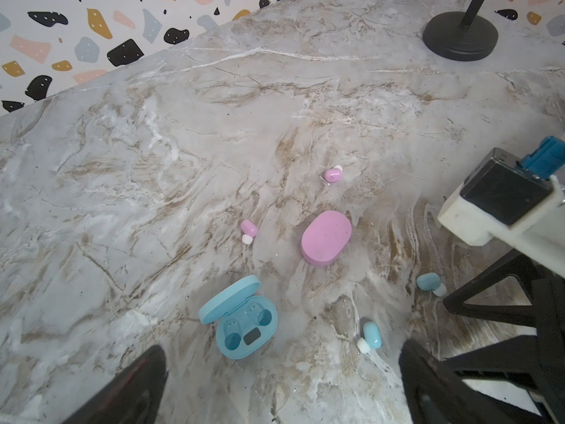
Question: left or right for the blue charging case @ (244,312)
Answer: left

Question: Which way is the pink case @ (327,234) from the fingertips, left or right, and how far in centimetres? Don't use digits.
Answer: right by five centimetres

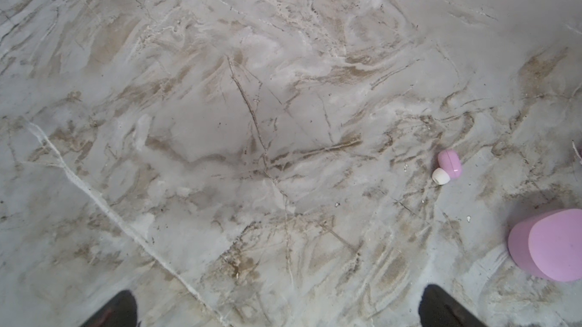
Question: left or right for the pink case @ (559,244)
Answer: right

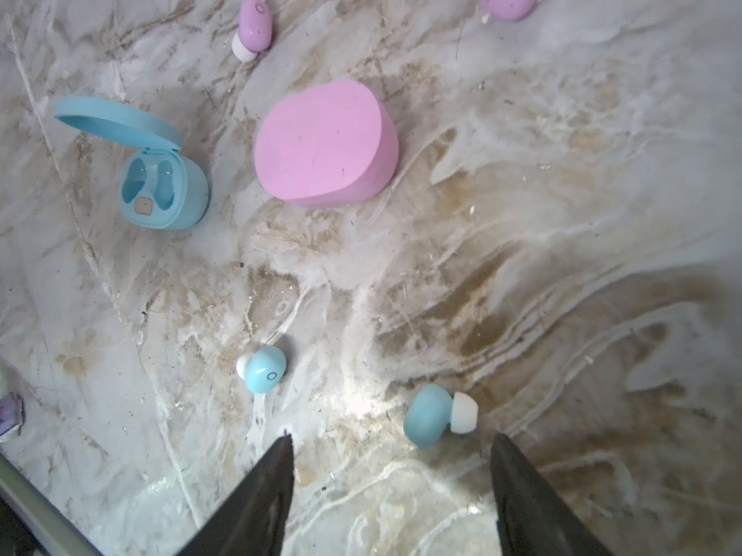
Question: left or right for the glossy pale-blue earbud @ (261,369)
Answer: left

